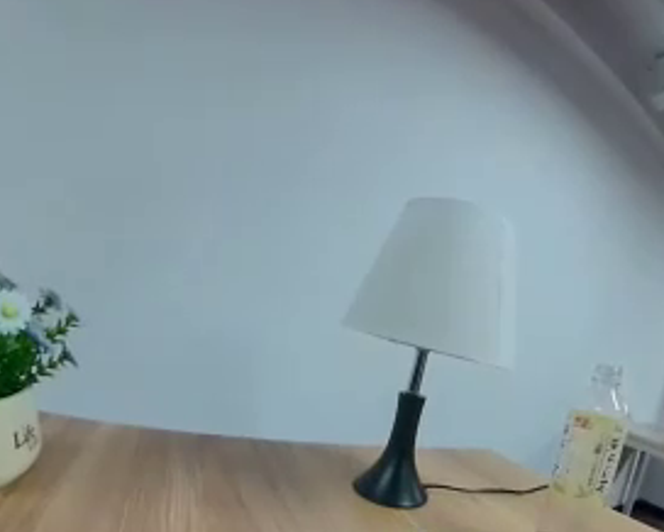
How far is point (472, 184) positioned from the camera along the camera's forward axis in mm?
1153

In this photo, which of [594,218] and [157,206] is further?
[594,218]

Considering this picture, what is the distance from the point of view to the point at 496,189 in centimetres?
118.0

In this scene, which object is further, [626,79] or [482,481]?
[626,79]

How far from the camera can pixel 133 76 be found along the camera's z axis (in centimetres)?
91.7

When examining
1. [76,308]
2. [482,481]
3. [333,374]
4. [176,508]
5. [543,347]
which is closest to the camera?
[176,508]

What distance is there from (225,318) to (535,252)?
41.74 inches

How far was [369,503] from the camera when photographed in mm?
330

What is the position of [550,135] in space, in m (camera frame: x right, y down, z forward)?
(0.804, -0.542, 1.259)

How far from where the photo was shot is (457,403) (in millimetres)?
1105

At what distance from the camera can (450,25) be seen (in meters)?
1.153

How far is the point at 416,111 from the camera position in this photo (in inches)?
43.67

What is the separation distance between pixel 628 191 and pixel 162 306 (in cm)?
191.9

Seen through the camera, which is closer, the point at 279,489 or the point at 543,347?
the point at 279,489

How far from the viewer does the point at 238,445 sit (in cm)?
42.1

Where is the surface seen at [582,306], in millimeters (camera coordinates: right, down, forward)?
(1027, 131, 1294)

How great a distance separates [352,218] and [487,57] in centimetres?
78.6

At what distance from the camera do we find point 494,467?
1.543ft

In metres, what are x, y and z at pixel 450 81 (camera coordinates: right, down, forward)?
(0.358, -0.618, 1.145)

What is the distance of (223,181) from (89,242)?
1.165 feet

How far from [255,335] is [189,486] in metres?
0.652

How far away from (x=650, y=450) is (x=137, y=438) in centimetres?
157.5

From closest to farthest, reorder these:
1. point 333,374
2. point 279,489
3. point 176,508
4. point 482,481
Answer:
point 176,508
point 279,489
point 482,481
point 333,374
